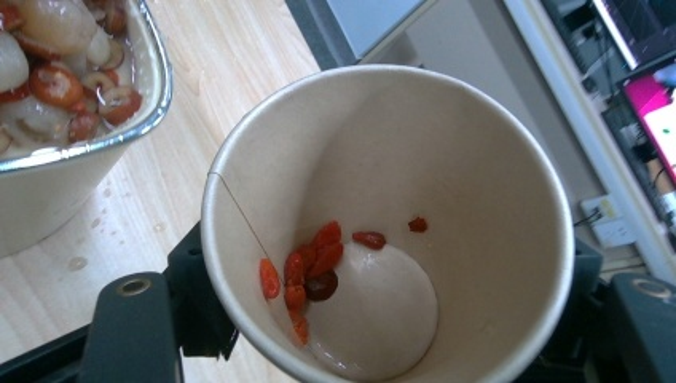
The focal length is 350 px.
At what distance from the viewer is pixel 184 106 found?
0.301 meters

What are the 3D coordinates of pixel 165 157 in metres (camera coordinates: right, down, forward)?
(-0.136, -0.027, 0.273)

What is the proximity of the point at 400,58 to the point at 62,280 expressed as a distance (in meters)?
1.731

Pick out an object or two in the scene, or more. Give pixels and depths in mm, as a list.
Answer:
- paper cup (399, 216): 134 mm

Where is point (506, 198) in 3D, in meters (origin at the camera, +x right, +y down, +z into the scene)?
(0.041, 0.002, 0.085)

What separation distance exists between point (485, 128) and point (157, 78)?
13.8 cm

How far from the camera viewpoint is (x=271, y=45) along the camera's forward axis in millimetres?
408

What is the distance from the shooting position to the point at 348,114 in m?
0.096

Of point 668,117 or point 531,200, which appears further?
point 668,117

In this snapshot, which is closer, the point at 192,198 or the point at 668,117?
the point at 192,198

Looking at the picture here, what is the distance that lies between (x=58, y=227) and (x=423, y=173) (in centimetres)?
22.0

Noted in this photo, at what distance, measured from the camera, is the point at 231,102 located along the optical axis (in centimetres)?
33.7

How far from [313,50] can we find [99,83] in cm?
147.3

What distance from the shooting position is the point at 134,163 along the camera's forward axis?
256 millimetres

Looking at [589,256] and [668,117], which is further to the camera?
[668,117]

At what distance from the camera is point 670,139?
1.272 meters

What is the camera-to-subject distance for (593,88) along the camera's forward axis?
122.6 centimetres

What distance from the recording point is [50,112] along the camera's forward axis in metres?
0.124
